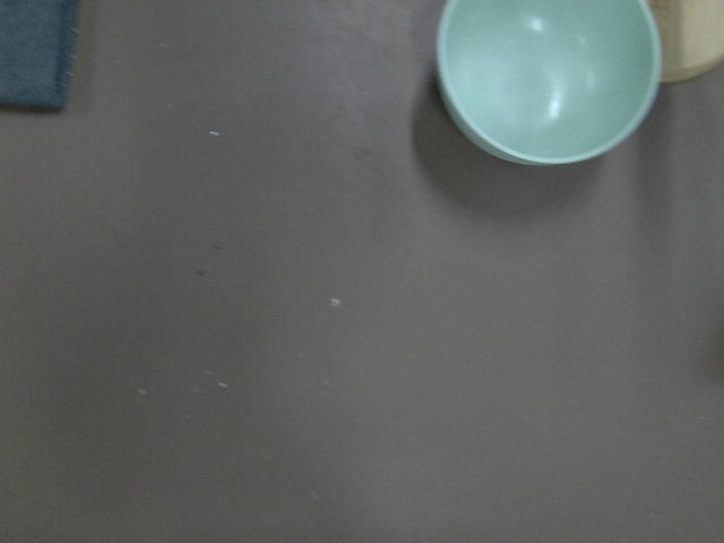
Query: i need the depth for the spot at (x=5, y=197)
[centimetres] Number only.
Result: 33.7
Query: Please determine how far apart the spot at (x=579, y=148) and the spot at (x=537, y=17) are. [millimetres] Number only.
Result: 104
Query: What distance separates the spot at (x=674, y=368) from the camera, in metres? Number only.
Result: 0.361
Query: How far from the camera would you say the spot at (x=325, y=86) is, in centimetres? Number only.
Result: 36.1
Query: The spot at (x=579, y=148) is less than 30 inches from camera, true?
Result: Yes
